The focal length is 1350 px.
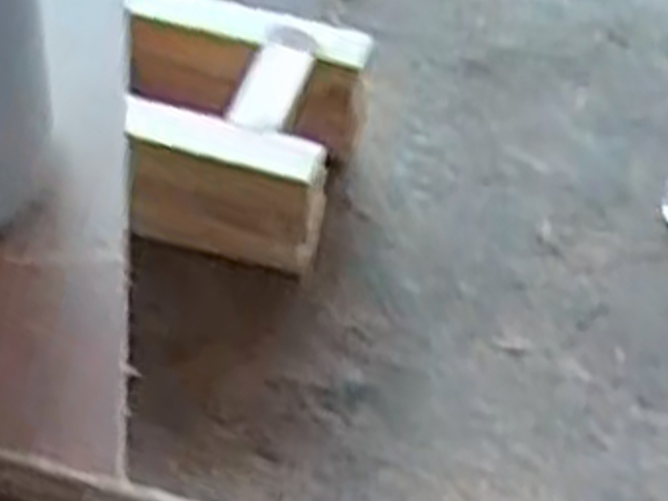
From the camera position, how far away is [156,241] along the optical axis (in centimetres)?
167.0

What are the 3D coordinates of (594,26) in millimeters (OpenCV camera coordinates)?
(379, -330, 2080)

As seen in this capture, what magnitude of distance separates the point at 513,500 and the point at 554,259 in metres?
0.332

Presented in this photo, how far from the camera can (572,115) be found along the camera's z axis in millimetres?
1920

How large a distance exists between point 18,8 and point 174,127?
2.795 ft

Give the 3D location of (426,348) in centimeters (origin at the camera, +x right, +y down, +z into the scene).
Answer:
(10.6, 11.4, 160.5)

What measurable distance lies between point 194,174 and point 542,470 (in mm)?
522

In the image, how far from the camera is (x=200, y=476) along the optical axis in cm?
147.6

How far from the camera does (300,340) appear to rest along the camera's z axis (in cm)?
160.5

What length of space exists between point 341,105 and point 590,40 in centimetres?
43.8

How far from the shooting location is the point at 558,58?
6.450 ft

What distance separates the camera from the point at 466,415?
5.173 ft

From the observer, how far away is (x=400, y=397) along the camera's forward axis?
1.582 m

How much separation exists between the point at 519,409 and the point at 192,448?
386mm

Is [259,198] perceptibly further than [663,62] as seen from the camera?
No

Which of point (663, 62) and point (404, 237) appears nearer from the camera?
point (404, 237)

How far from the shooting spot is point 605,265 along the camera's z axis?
1.736 metres

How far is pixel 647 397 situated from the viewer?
162.5cm

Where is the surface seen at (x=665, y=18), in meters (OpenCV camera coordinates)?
(0.482, -0.341, 2.092)

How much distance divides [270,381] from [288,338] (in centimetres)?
6.8
